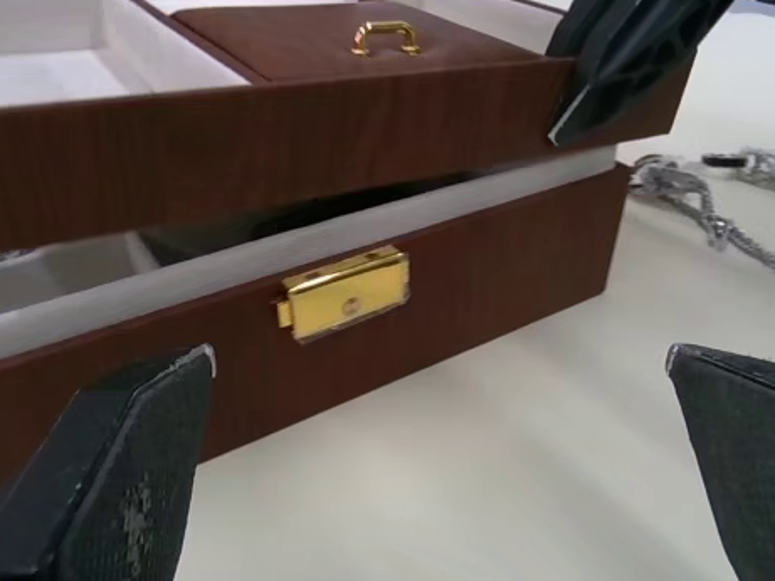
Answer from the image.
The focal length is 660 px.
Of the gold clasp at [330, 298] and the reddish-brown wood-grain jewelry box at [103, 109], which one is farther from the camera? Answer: The gold clasp.
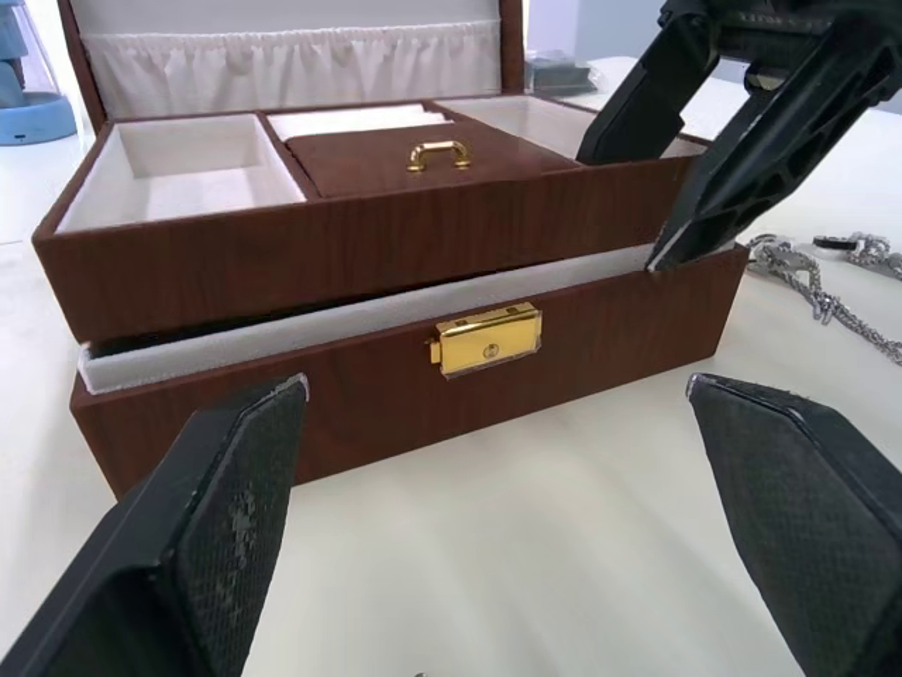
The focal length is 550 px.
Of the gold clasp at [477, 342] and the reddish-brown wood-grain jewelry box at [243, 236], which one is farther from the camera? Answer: The gold clasp.
